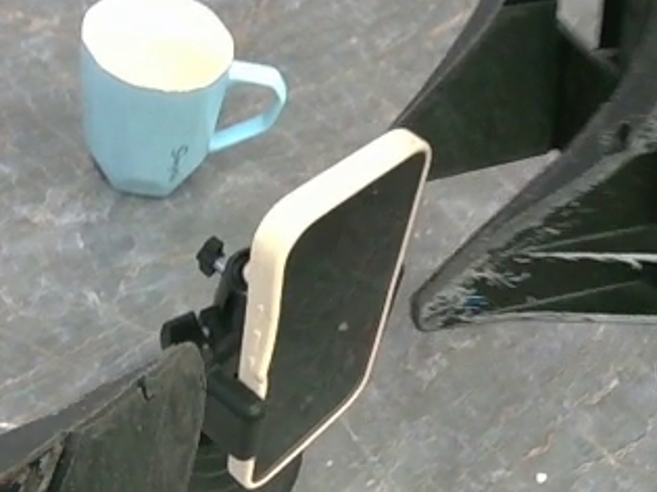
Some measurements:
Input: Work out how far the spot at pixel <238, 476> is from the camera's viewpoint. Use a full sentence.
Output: In this image, the depth of the spot at pixel <238, 476> is roughly 31.9 centimeters.
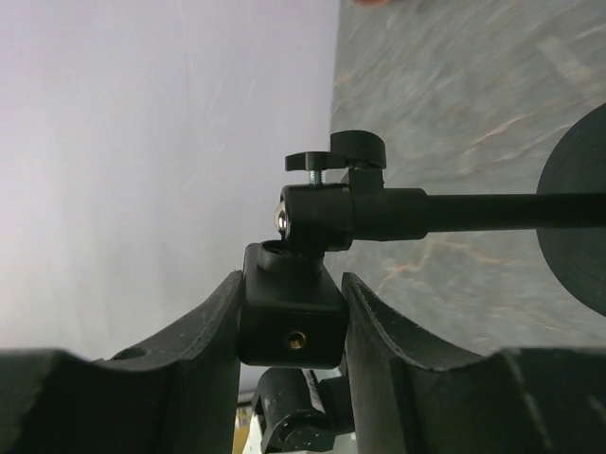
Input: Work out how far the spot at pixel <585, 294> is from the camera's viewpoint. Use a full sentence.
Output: In this image, the depth of the spot at pixel <585, 294> is roughly 19.2 centimeters.
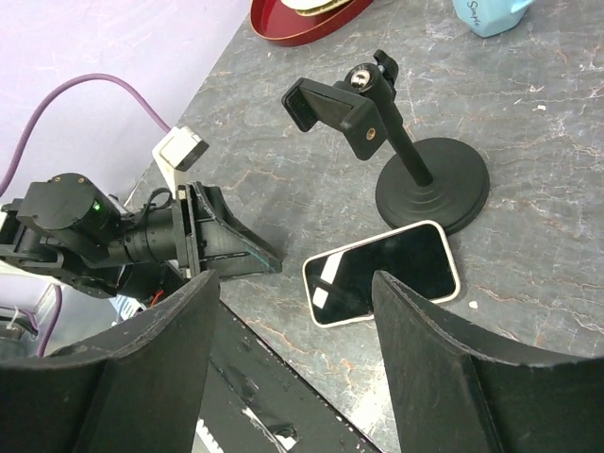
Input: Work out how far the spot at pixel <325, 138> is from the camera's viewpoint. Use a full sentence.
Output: In this image, the depth of the spot at pixel <325, 138> is roughly 49.3 centimeters.
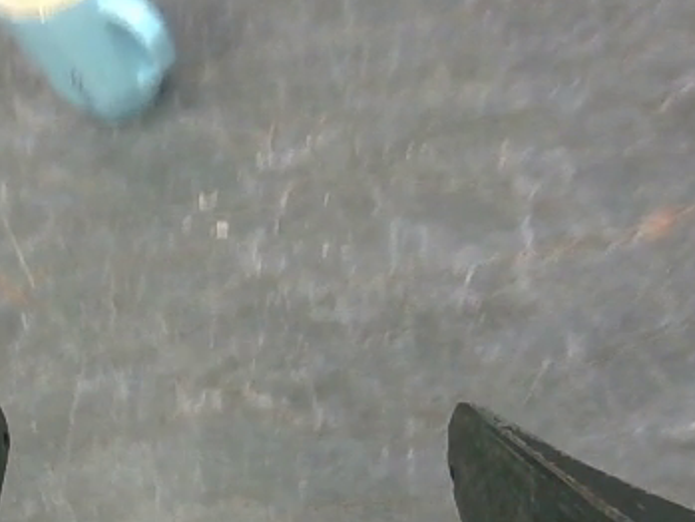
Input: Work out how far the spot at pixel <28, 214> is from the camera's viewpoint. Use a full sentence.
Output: In this image, the depth of the spot at pixel <28, 214> is roughly 48.3 centimeters.
